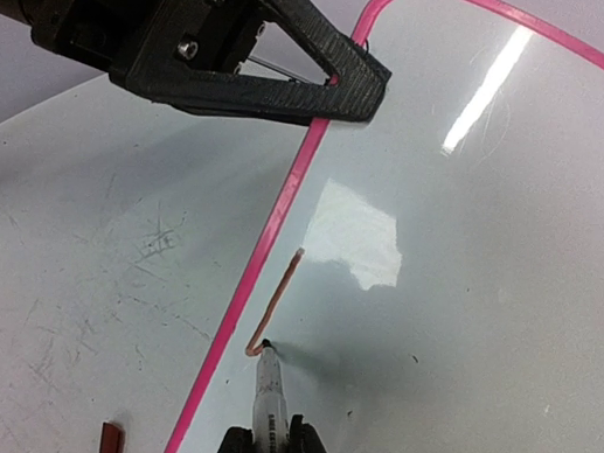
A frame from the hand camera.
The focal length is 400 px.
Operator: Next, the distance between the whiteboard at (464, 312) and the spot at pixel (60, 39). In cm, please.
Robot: 15.6
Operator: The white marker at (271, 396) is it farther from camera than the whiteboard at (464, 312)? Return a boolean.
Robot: false
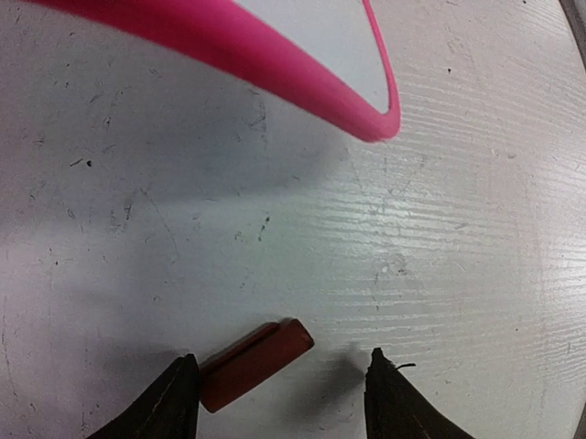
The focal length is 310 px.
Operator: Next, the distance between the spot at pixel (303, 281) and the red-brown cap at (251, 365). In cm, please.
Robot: 3.3
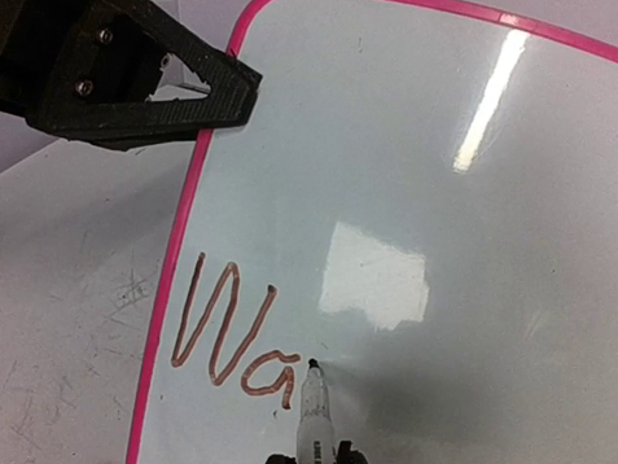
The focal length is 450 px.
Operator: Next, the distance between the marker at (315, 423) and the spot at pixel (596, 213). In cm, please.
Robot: 10.6
